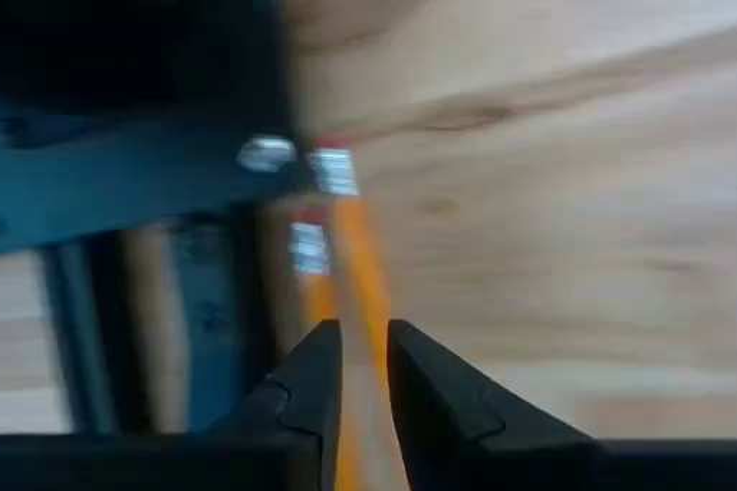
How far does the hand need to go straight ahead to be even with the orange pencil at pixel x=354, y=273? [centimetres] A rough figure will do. 5 centimetres.
